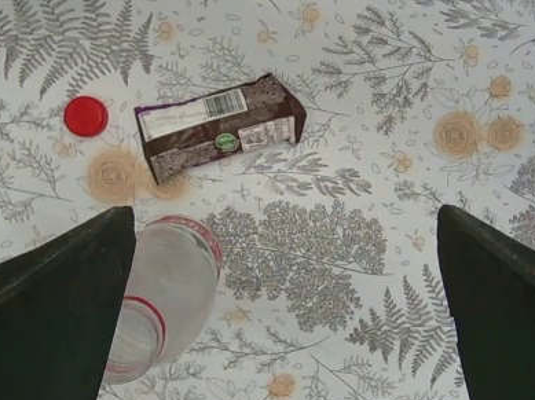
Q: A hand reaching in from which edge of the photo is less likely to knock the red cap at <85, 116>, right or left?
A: Right.
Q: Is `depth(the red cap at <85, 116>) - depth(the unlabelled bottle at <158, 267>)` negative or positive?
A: Positive.
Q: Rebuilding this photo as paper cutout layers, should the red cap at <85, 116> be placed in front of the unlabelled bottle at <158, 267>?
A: No.
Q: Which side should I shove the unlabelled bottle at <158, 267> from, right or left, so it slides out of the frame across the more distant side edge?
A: Left.
